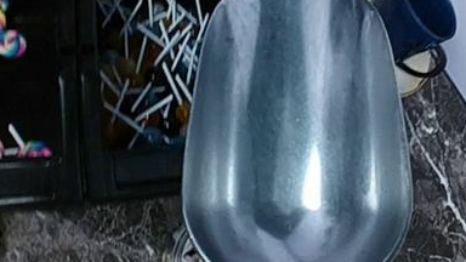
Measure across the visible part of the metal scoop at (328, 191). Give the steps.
Real size ~ 5.7 cm
Edges: (183, 191), (410, 191)
Size in pixels = 410 - 183 = 227 px
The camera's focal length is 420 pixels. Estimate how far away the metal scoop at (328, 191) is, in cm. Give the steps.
Distance = focal length * real size / size in pixels = 420 * 5.7 / 227 = 10.5 cm
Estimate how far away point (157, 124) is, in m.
0.26
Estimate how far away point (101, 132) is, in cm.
18.4
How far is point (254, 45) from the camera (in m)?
0.12
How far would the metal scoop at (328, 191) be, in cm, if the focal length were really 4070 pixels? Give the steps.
Distance = focal length * real size / size in pixels = 4070 * 5.7 / 227 = 102.2 cm
